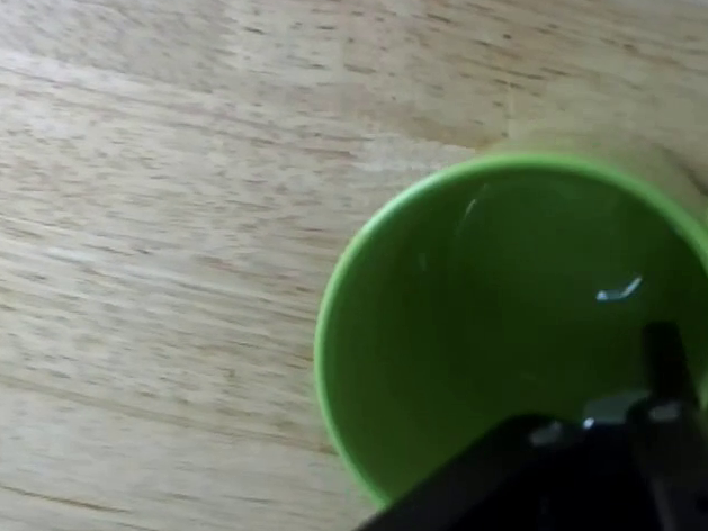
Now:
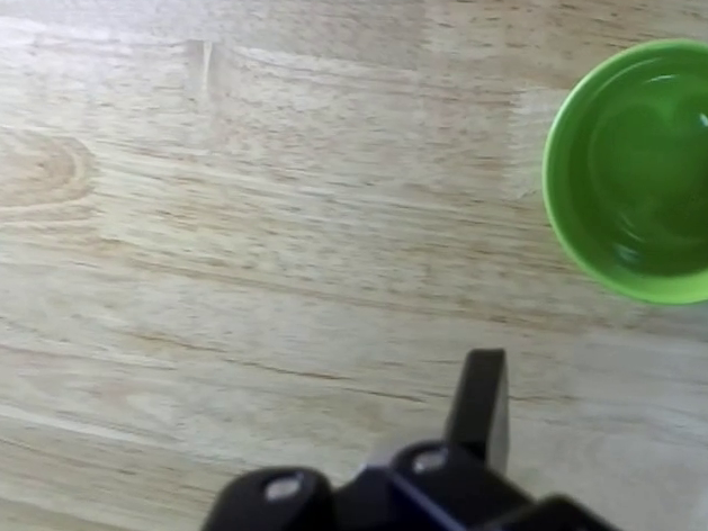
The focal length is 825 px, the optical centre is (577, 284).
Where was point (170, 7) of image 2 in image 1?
out of view
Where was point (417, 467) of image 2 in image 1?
on the gripper
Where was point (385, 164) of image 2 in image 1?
[168, 226]
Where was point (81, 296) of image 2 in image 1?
out of view
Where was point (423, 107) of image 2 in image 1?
[223, 149]
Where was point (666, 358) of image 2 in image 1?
hidden
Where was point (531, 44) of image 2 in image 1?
[383, 70]
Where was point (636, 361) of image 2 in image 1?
hidden
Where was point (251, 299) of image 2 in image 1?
out of view
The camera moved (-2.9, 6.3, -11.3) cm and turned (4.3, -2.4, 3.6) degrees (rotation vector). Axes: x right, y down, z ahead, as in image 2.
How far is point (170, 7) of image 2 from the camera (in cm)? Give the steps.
Match in image 1: out of view, so can't triangulate
Estimated depth ≈ 37.0 cm
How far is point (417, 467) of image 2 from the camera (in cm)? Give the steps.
Match in image 1: it moves with the camera, so can't triangulate
Estimated depth ≈ 11.2 cm
